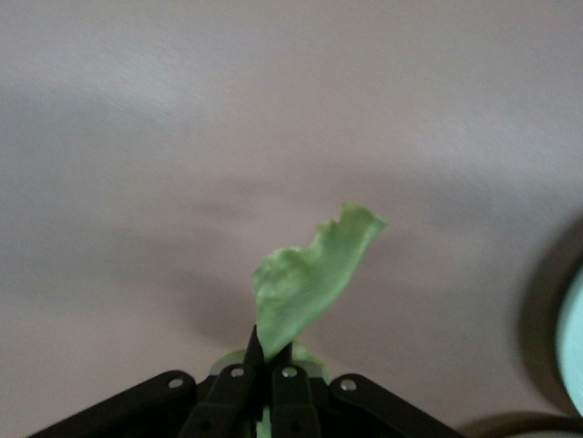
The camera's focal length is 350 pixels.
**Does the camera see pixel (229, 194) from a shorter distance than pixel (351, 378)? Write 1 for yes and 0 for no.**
0

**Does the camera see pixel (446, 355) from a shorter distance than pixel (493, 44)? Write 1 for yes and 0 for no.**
0

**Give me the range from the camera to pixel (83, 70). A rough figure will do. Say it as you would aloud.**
twenty-two centimetres

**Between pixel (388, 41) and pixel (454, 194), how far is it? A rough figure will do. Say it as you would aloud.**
eleven centimetres

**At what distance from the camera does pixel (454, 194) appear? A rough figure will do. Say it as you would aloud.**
twenty-four centimetres

